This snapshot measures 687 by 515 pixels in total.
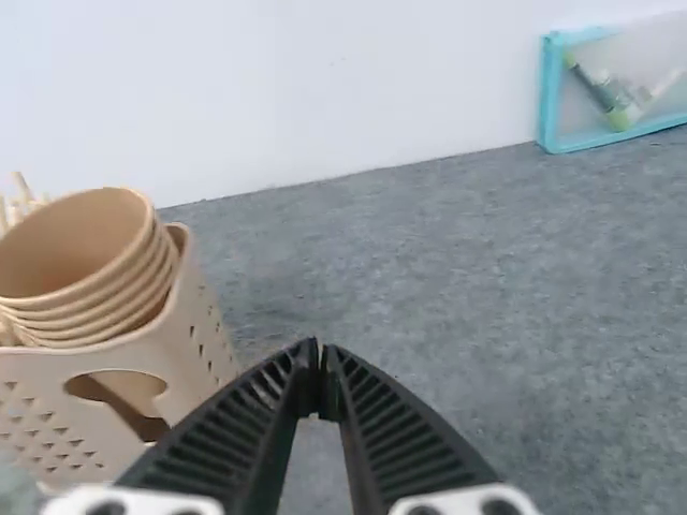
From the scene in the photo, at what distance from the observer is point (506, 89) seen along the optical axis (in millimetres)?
518

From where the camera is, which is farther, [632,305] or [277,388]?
[632,305]

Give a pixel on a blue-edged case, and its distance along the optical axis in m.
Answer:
(612, 86), 0.511 m

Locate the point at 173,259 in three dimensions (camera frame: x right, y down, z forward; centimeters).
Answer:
(-9.1, 0.1, 24.6)

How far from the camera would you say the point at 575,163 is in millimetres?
497

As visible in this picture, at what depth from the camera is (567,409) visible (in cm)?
32.0

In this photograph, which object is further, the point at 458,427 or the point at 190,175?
the point at 190,175

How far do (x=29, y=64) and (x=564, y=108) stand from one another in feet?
1.73

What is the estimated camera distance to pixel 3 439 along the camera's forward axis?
0.888 ft

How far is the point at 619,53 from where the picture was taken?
0.49 metres

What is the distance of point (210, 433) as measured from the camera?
0.300ft

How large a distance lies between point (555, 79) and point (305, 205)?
28.8 cm

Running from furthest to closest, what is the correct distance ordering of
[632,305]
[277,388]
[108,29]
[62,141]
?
[62,141], [108,29], [632,305], [277,388]

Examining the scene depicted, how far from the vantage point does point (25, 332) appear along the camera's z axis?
0.22 m

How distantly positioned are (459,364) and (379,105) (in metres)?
0.29

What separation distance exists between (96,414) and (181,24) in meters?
0.33

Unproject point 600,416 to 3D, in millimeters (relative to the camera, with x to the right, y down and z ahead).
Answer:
(160, 103, 315)

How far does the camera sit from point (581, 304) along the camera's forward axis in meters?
0.38
